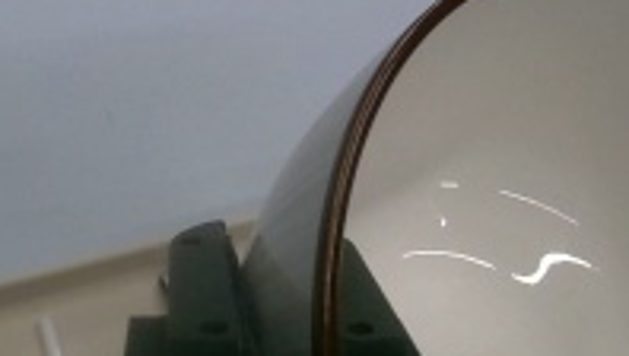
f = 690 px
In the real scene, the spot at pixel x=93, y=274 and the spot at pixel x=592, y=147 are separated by thirteen centimetres, point to point.
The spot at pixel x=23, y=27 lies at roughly twenty-three centimetres from the camera.
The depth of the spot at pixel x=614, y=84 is sixteen centimetres.
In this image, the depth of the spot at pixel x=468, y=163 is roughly seventeen centimetres.
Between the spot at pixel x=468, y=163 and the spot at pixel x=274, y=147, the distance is eleven centimetres.
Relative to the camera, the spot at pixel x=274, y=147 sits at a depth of twenty-seven centimetres.
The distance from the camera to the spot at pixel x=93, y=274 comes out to nineteen centimetres.
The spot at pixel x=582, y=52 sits fifteen centimetres from the camera.
